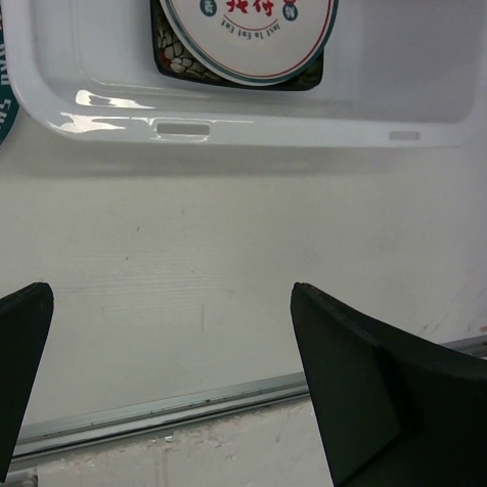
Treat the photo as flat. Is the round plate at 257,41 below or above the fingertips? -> The round plate at 257,41 appears above the fingertips in the photo.
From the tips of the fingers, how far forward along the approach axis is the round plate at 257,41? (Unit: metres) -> The round plate at 257,41 is 0.324 metres ahead.
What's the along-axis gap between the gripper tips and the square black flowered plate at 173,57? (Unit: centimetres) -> About 28.8 centimetres, forward only.
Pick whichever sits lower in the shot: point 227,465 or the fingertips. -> In the shot, point 227,465 appears lower than the fingertips.
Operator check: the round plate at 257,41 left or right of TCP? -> Right, no doubt.
